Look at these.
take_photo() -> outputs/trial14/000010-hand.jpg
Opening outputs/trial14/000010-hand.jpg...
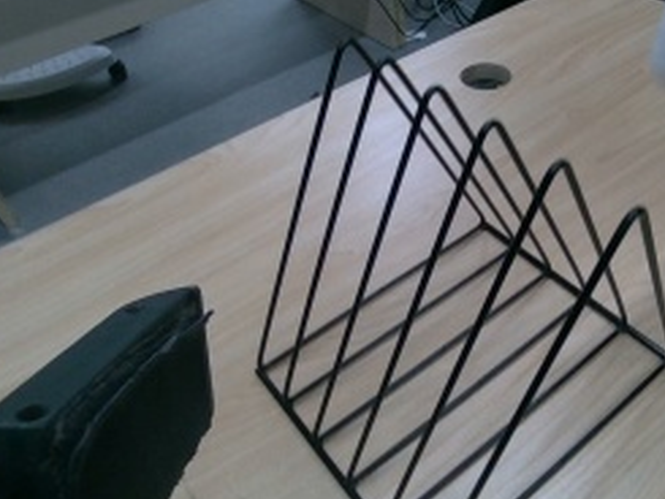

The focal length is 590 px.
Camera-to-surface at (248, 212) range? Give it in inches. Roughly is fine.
about 18in
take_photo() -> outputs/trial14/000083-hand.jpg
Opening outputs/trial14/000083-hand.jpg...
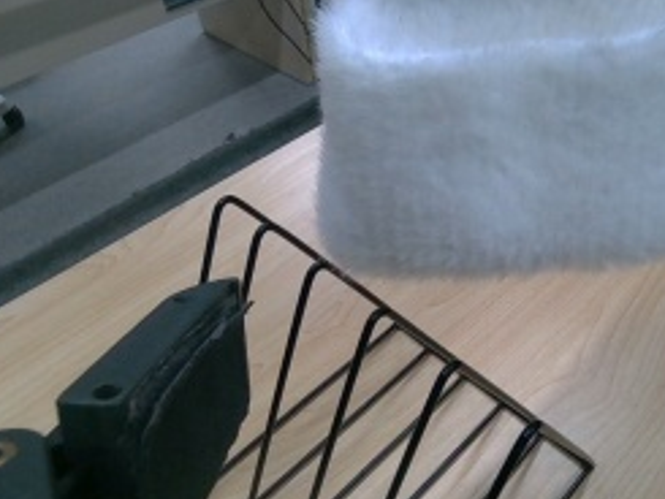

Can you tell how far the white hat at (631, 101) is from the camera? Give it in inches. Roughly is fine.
about 5in
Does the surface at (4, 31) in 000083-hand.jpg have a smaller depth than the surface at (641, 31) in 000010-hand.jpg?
no
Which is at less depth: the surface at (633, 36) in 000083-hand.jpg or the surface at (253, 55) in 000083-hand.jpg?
the surface at (633, 36) in 000083-hand.jpg
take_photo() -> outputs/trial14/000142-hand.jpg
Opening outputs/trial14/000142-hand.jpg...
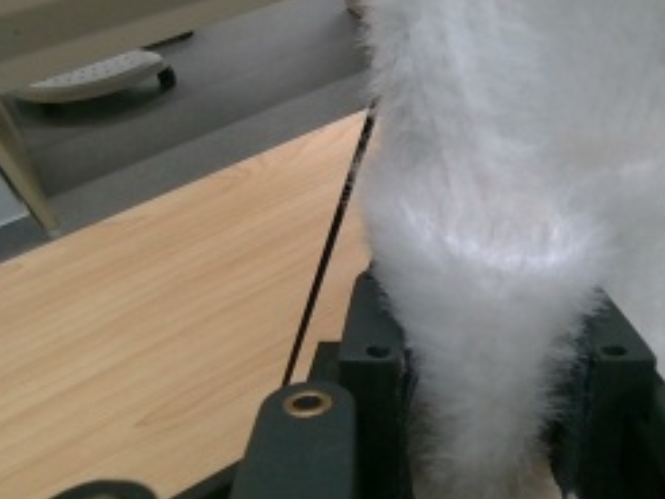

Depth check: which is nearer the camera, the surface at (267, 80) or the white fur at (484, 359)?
the white fur at (484, 359)
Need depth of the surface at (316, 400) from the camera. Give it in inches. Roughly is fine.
about 3in
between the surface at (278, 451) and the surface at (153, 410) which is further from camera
the surface at (153, 410)
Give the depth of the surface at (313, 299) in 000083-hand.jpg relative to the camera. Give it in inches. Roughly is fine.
about 17in
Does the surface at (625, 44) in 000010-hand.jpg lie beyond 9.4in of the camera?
yes
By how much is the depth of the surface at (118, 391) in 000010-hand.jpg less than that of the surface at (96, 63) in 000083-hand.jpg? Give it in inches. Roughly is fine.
76in
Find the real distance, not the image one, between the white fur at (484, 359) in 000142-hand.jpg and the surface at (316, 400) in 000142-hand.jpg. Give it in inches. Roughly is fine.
about 1in
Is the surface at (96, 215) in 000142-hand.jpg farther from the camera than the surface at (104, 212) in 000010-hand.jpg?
yes
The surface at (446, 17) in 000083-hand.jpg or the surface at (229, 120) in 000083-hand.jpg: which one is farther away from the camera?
the surface at (229, 120) in 000083-hand.jpg
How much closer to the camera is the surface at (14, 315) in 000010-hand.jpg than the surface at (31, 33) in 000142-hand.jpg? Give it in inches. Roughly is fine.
31in
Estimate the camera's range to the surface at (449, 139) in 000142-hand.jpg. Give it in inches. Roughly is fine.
about 3in
